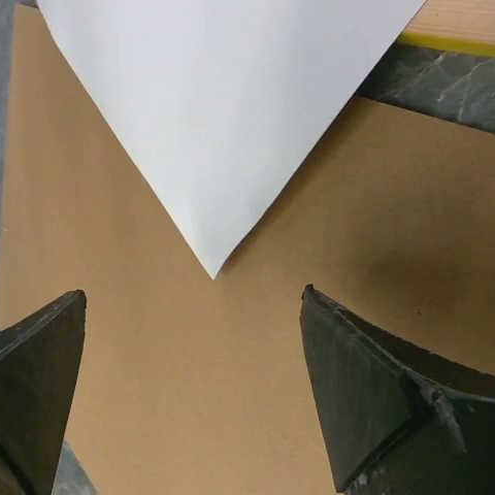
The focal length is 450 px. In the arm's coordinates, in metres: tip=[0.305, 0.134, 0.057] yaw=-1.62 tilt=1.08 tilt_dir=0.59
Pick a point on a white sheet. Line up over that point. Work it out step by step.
White sheet: pixel (222, 79)
Where the gripper would land: (277, 283)
Gap right in the image ≈ -0.020 m
Gap up in the image ≈ 0.081 m
Image right, in the arm's axes = (cos(yaw), sin(yaw)) = (cos(-1.62), sin(-1.62)) = (-0.049, -0.999)
Image up, in the arm's axes = (-sin(yaw), cos(yaw)) = (0.999, -0.049)
Move = gap right * image right + gap up * image up = -0.020 * (-0.049, -0.999) + 0.081 * (0.999, -0.049) = (0.082, 0.016) m
New position = tip + move = (0.305, 0.134) + (0.082, 0.016) = (0.387, 0.150) m
Distance to move = sqrt(0.082^2 + 0.016^2) = 0.084 m
Lined up before moving (within 0.02 m)? 0.084 >= 0.02, so no
